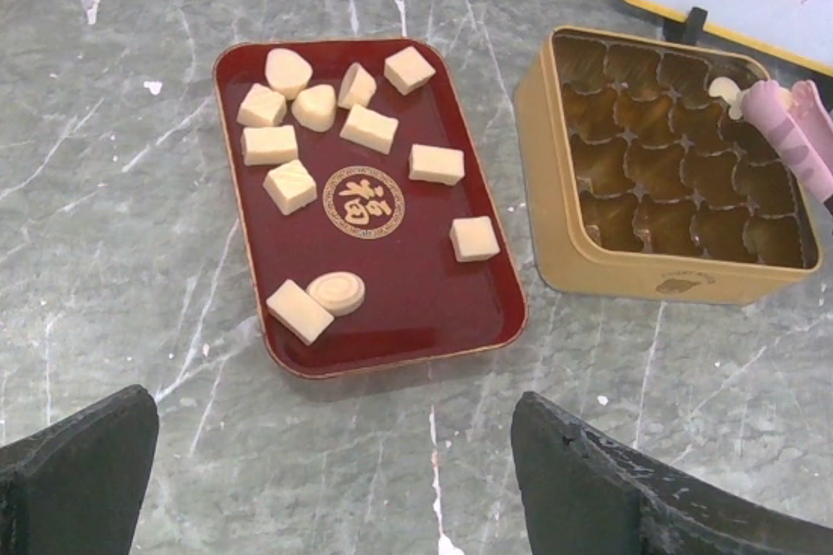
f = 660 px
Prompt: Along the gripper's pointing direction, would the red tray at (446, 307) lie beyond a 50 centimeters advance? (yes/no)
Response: No.

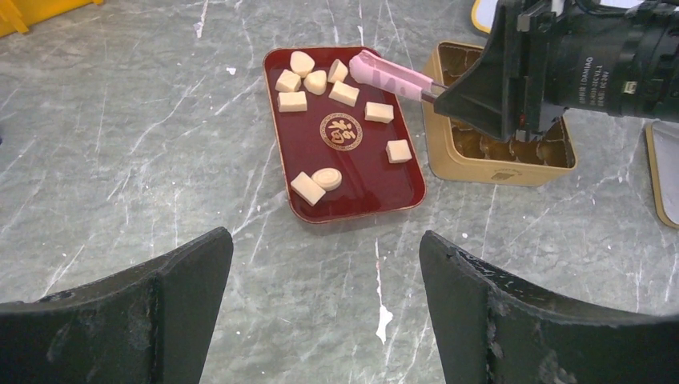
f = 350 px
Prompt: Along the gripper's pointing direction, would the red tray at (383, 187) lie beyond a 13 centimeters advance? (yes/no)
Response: Yes.

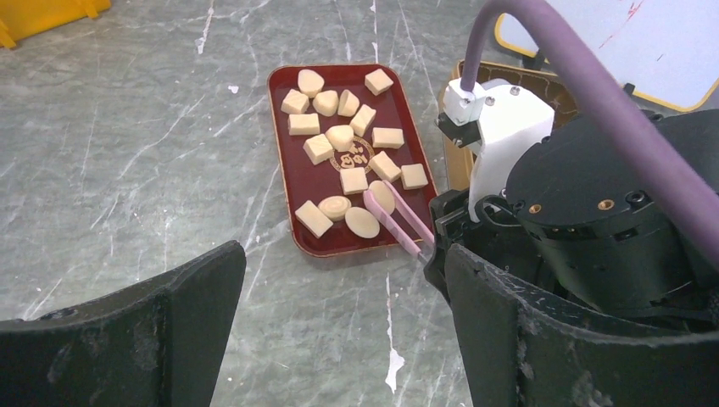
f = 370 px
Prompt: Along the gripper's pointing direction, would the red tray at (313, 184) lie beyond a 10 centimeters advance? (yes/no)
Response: Yes.

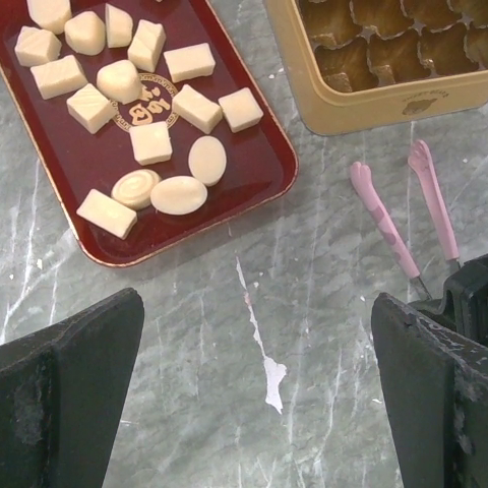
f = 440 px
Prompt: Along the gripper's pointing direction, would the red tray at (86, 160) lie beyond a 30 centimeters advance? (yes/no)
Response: No.

